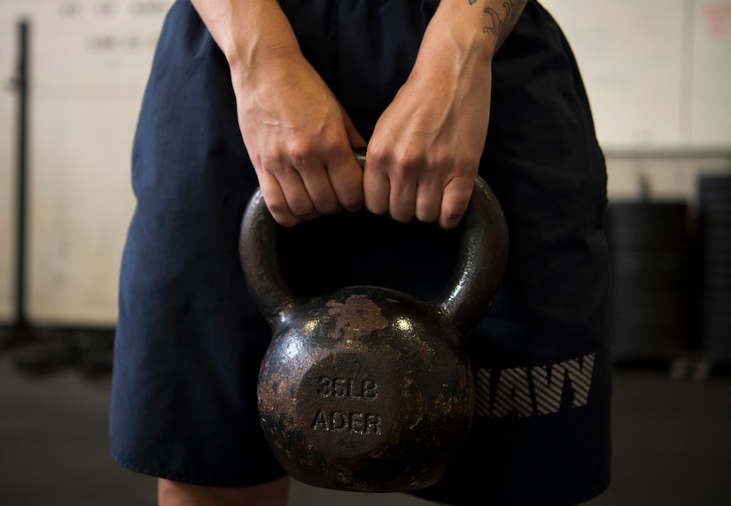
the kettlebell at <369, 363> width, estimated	0.198 metres
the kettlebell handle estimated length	0.198 metres
